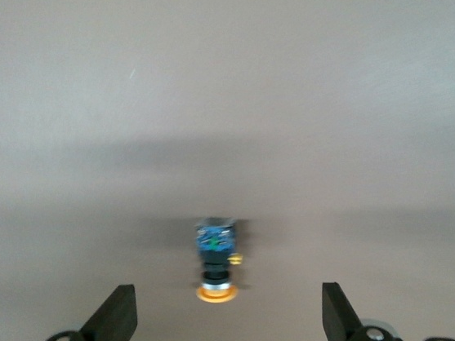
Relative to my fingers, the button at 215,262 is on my left.
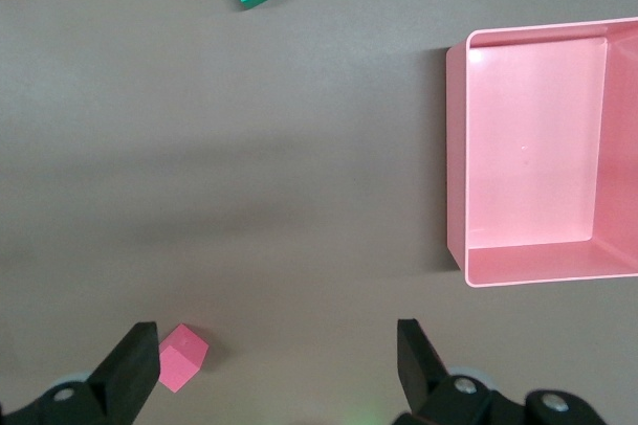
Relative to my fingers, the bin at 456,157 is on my right.
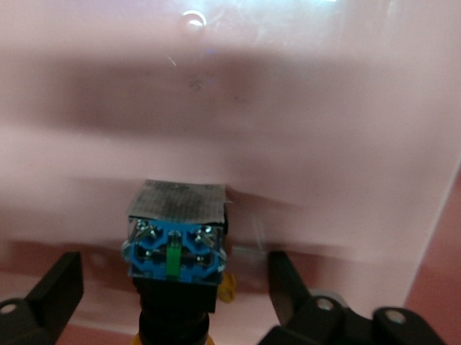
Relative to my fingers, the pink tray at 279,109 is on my right.
